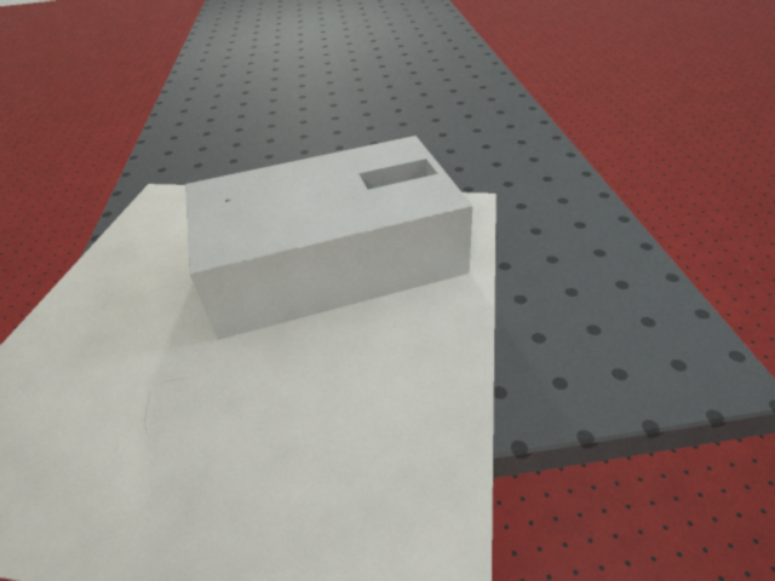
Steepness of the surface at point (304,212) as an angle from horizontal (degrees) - 0°
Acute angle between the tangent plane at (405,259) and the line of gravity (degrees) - 0°
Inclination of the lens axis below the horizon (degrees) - 43°
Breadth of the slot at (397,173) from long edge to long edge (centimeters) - 3 centimetres
